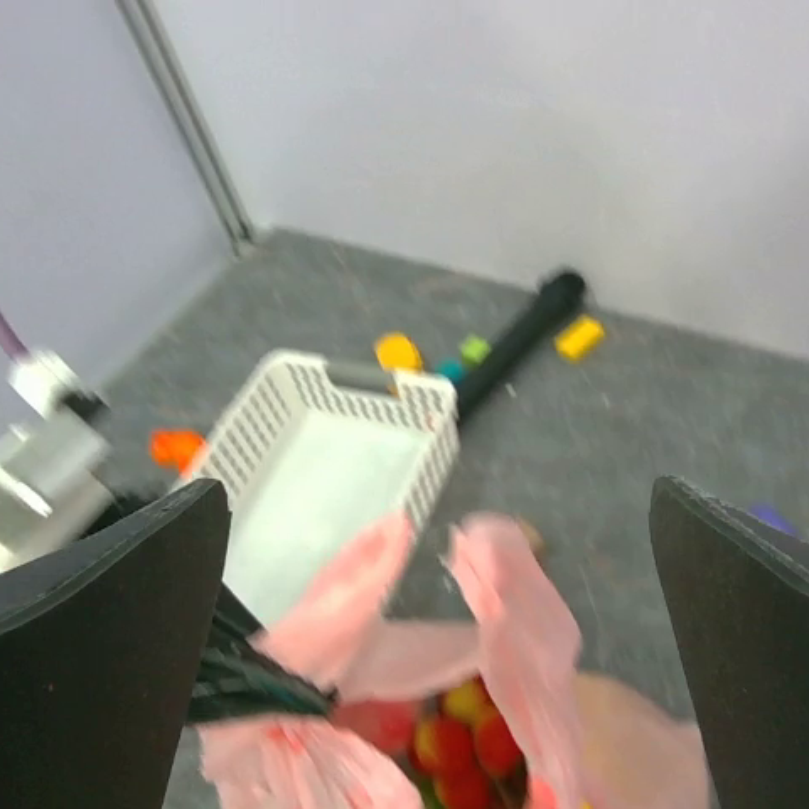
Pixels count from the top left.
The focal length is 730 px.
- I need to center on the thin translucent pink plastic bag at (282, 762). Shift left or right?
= left
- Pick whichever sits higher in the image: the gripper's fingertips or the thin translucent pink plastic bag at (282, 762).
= the gripper's fingertips
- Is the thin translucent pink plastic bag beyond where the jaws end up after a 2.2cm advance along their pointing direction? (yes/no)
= no
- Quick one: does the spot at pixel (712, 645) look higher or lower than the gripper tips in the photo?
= lower
